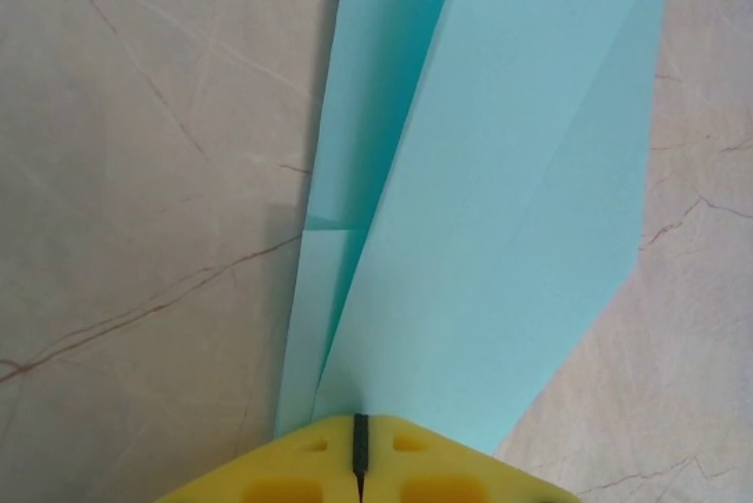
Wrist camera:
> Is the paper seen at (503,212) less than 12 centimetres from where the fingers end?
Yes
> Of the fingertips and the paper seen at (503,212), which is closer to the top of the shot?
The paper seen at (503,212)
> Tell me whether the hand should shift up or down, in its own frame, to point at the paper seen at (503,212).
Up
